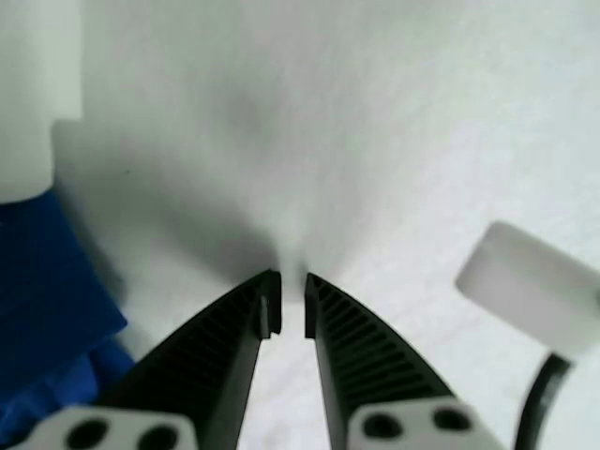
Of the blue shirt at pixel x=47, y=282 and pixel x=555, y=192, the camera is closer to the blue shirt at pixel x=47, y=282.
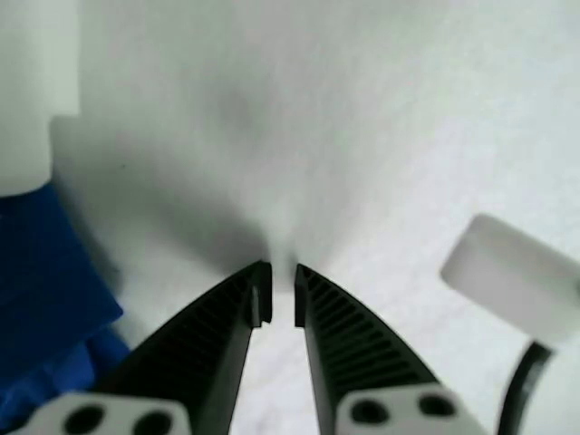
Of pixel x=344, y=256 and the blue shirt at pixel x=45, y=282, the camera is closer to the blue shirt at pixel x=45, y=282.
